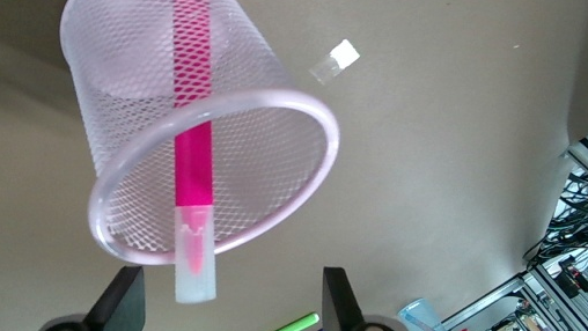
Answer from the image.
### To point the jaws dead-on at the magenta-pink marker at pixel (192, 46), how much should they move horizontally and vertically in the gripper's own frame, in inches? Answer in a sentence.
The offset is 0.5 in left and 3.4 in up.

